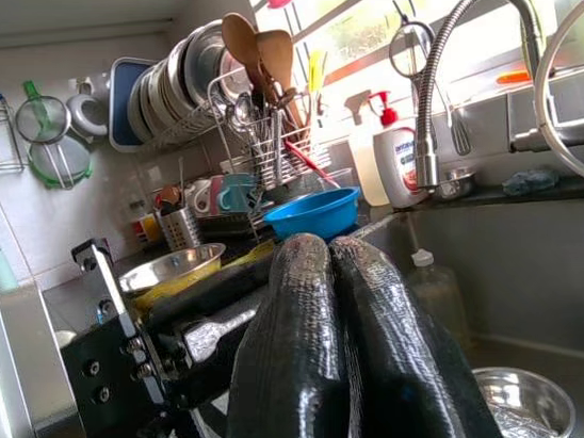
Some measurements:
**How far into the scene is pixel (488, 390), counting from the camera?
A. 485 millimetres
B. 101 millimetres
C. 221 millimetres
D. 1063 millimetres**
A

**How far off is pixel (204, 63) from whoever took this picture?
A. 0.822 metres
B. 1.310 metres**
A

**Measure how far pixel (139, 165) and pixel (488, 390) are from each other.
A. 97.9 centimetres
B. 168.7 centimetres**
A

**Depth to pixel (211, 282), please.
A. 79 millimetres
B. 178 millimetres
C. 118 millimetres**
B

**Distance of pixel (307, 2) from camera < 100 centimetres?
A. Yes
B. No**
A

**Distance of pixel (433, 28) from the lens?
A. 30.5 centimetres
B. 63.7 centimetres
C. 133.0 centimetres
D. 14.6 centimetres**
B

